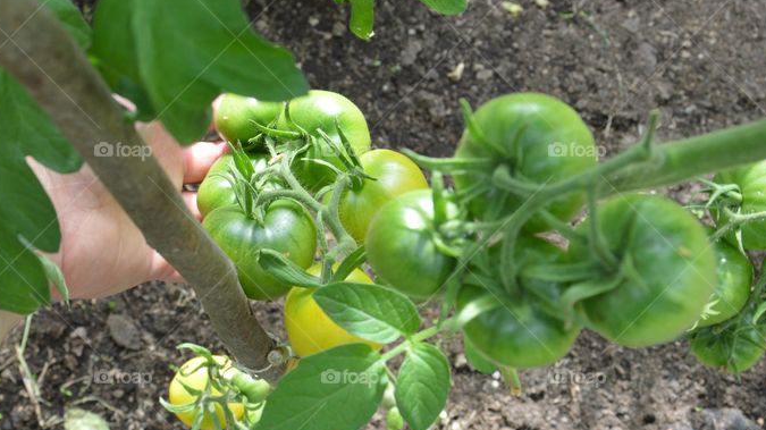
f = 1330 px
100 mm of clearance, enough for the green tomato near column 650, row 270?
yes

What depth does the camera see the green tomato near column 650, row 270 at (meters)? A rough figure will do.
0.58 m

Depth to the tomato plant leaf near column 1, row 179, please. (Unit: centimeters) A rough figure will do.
64 cm

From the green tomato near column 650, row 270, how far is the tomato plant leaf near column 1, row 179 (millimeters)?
308 mm

